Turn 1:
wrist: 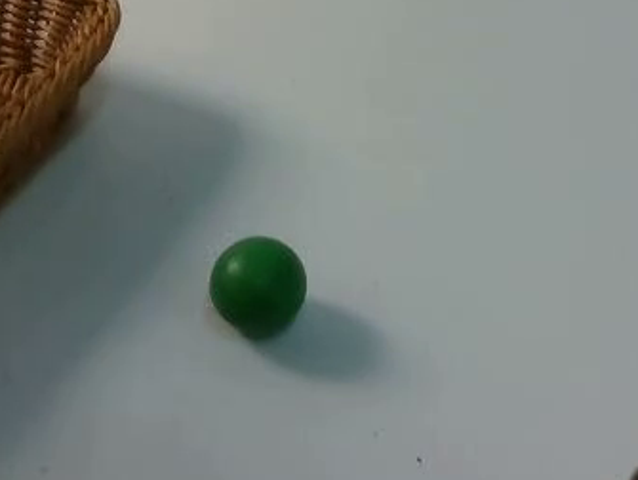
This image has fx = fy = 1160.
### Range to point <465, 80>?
approximately 68.7cm

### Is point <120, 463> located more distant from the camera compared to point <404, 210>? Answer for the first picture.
no

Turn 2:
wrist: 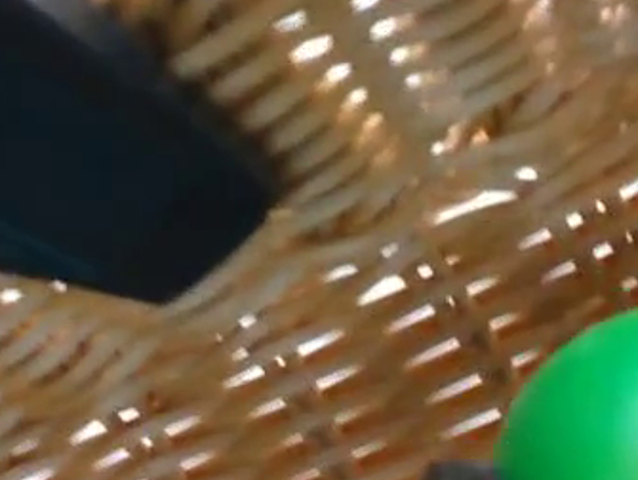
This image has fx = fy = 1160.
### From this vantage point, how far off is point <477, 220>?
approximately 16.3cm

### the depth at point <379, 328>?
approximately 17.3cm

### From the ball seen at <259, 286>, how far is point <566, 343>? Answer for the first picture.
approximately 14.7cm

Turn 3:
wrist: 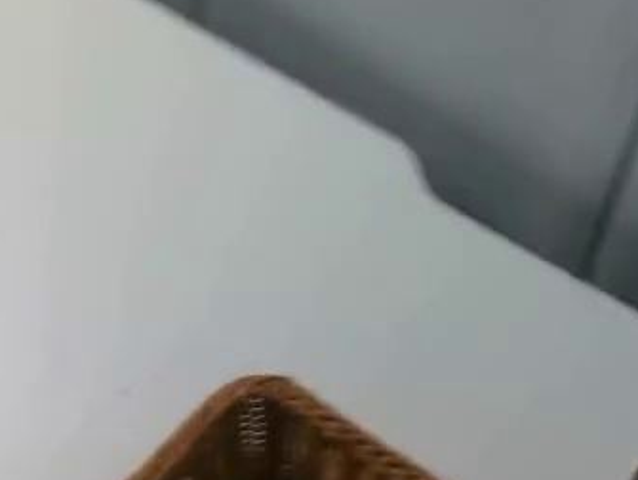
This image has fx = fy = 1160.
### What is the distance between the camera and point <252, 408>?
approximately 65.8cm

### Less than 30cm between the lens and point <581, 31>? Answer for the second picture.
yes

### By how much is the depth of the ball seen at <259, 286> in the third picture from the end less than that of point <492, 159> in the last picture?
36.8cm

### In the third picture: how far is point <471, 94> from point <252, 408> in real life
approximately 31.9cm

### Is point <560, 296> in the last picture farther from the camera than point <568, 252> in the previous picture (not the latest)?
yes

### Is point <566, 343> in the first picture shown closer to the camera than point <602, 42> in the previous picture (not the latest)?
no

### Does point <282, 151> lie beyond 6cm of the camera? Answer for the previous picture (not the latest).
yes

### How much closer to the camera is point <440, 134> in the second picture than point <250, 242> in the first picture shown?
38.9cm

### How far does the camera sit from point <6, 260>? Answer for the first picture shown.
approximately 55.8cm

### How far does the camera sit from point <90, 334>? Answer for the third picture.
approximately 76.7cm

